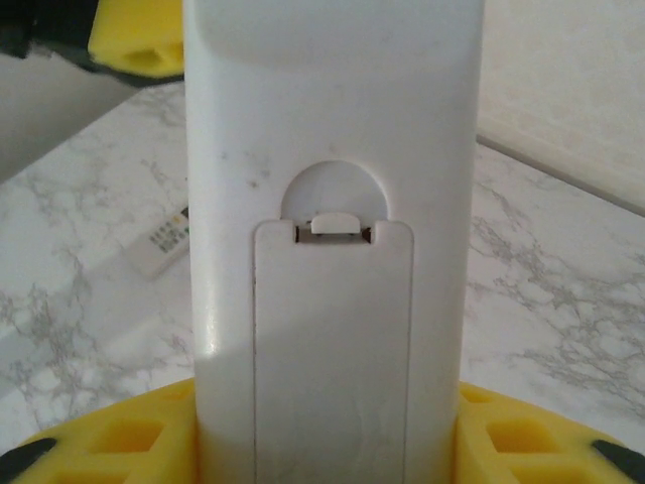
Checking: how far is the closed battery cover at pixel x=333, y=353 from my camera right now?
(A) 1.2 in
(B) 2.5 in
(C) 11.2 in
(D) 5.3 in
B
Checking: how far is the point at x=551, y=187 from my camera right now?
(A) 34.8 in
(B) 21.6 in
B
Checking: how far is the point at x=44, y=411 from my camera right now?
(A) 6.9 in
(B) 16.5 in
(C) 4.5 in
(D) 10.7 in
B
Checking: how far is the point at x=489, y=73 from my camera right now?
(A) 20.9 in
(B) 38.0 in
A
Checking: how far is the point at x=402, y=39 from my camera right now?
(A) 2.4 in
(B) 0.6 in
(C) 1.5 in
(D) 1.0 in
A
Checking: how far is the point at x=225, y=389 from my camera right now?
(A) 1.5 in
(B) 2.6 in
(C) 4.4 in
B
